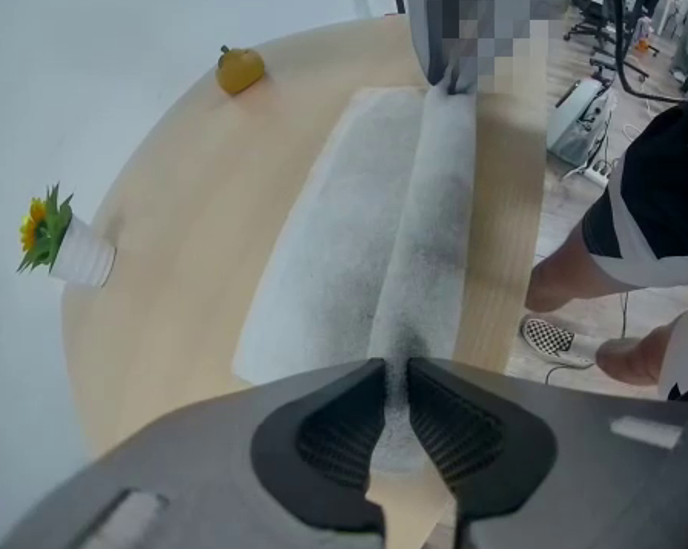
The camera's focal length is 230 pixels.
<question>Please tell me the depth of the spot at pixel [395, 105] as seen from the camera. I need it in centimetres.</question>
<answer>approximately 19.3 centimetres</answer>
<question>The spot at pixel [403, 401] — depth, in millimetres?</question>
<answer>approximately 115 millimetres</answer>
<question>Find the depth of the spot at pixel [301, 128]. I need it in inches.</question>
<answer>approximately 9.3 inches</answer>
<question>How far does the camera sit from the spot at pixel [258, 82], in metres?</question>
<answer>approximately 0.352 metres</answer>
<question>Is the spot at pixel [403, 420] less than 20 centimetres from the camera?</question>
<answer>yes</answer>
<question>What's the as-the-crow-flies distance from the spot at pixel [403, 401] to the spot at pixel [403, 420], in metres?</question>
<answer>approximately 0.012 metres</answer>
